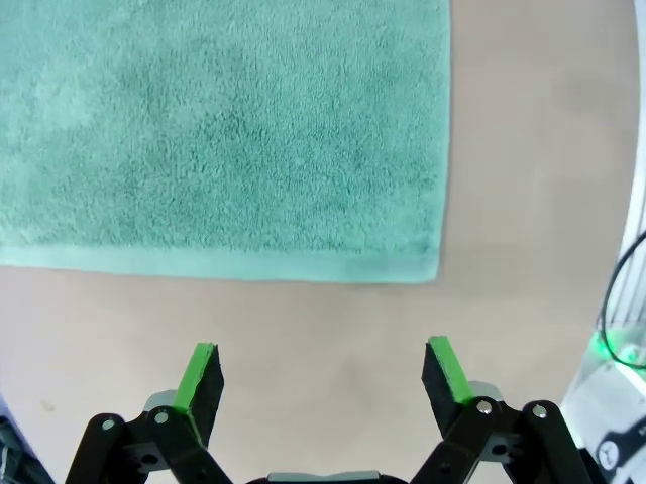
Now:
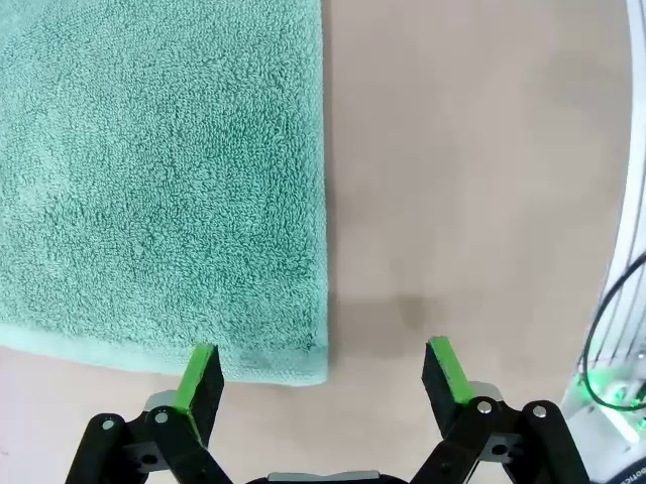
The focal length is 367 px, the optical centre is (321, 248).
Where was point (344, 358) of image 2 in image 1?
[448, 260]
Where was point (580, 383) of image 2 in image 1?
[599, 340]
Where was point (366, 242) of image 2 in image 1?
[472, 166]
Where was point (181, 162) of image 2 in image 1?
[343, 96]
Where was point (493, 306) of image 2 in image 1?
[551, 224]
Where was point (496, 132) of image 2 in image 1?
[554, 100]
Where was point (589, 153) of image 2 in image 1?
[612, 121]
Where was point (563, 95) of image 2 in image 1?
[595, 80]
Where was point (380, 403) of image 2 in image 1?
[468, 305]
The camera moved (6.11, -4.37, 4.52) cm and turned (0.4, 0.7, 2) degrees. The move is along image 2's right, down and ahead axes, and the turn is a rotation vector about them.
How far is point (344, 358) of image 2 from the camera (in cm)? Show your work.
In image 1: (448, 260)
Lens distortion: small
Without the rotation = (448, 260) rotated by (-0.4, -0.7, -2) degrees = (443, 258)
Shift in y = 258 − 358 = -100 px
Pixels from centre = 258 − 248 = 10 px
Depth = (focal length × move down − pixels from centre × move ahead) / shift = (367 × (-4.37) − 10 × 4.52) / (-100) = (-1603.79 − 45.2) / (-100) = -1648.99 / (-100) = 16.5 cm
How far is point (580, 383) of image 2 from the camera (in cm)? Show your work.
In image 1: (599, 340)
Lens distortion: too large to triangulate
Depth ≈ 33.2 cm
